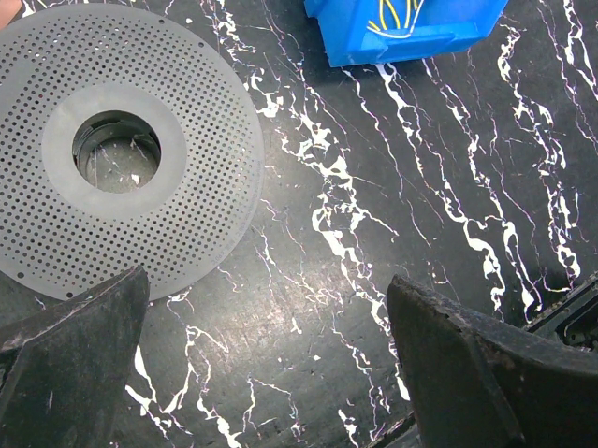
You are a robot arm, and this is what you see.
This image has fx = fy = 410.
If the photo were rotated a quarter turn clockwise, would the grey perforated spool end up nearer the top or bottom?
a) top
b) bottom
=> a
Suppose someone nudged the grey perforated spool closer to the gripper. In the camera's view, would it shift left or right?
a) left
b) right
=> b
